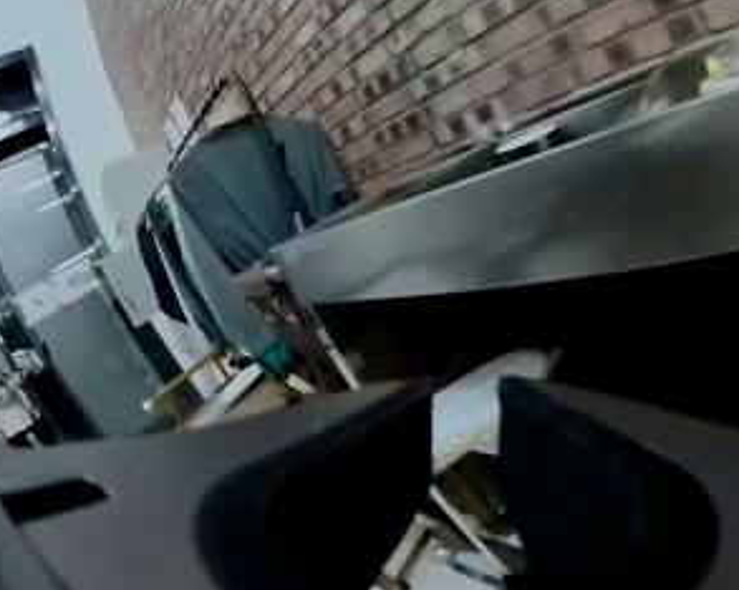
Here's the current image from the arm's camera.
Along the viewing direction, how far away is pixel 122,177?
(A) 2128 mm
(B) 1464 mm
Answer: A
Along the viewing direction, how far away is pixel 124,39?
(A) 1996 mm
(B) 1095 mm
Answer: A
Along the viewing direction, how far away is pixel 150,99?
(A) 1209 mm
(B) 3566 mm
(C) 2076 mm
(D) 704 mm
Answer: C
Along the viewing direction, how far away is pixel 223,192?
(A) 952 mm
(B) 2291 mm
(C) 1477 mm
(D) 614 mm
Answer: A
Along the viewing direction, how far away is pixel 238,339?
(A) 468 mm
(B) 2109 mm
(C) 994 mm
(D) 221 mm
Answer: C
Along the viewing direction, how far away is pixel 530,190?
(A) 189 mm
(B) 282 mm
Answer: A
